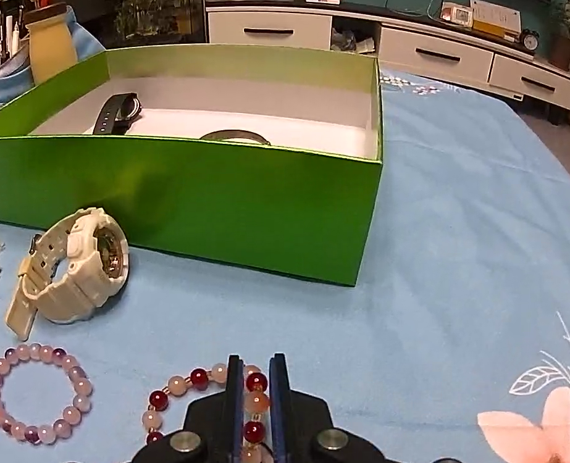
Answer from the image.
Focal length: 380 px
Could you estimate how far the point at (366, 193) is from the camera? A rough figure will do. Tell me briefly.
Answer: Roughly 159 mm from the viewpoint.
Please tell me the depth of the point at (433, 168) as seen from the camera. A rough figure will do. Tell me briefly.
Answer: Depth: 304 mm.
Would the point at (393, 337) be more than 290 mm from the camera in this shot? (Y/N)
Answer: N.
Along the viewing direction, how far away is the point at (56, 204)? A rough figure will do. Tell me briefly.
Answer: About 204 mm.
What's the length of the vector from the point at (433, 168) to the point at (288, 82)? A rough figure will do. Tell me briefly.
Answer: About 150 mm, straight-line.
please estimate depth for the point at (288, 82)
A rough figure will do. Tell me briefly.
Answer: Its depth is about 333 mm.
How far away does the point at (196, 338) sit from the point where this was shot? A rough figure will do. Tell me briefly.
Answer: About 169 mm from the camera.
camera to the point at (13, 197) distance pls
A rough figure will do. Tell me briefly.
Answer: 208 mm or so.
